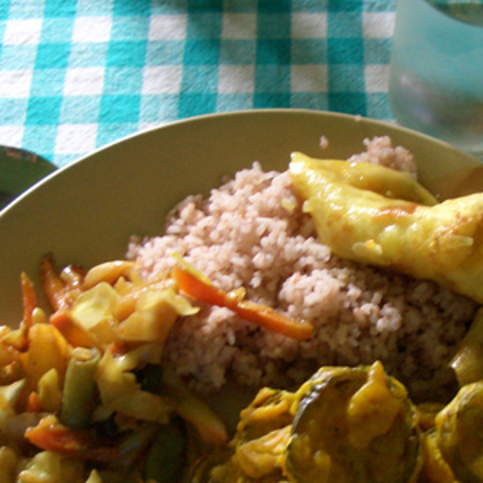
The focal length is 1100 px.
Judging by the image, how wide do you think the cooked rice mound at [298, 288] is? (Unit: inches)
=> around 4.4 in
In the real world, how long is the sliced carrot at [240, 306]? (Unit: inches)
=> around 1.9 in
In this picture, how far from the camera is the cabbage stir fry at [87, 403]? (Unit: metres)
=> around 0.331 m
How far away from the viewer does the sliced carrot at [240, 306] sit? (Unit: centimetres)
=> around 35.5 cm
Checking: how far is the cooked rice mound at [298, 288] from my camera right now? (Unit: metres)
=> around 0.357 m
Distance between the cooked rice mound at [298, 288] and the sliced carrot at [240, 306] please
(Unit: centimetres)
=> around 1.9 cm
